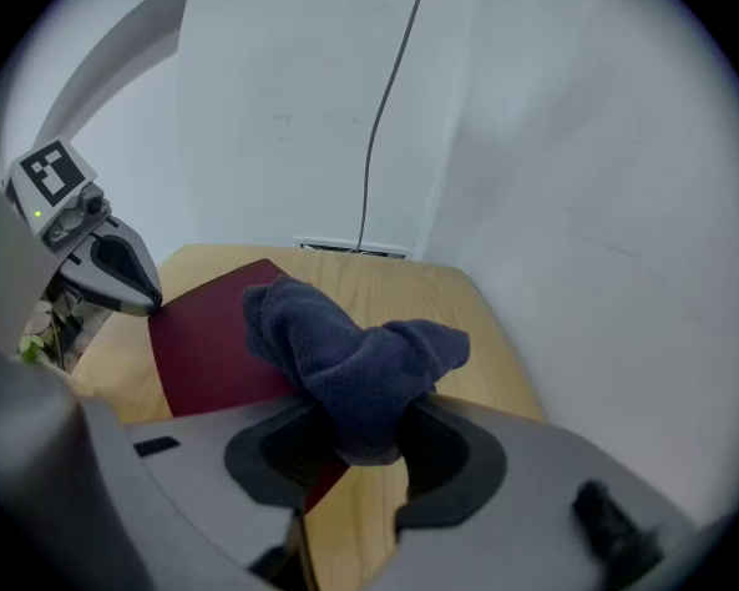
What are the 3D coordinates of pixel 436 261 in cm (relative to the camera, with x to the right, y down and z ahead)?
(16.8, -8.6, 45.3)

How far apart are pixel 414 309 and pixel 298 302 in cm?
19.4

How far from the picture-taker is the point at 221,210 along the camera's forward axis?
41.0cm

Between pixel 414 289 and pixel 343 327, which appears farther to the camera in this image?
pixel 414 289

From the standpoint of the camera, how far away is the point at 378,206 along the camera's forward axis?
43.5 cm

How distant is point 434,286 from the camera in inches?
12.56

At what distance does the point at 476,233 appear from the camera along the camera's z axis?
35.7 cm

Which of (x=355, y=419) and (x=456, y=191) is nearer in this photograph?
(x=355, y=419)

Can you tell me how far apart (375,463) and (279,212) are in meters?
0.522

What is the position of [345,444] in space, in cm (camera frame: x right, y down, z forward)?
(-1.2, 7.8, 8.3)

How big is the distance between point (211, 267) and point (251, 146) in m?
0.301

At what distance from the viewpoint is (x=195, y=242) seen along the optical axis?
46.0 centimetres

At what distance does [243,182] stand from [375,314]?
462 millimetres

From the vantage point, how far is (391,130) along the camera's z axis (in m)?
0.322

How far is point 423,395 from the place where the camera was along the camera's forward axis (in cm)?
8.6

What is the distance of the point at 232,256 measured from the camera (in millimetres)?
296
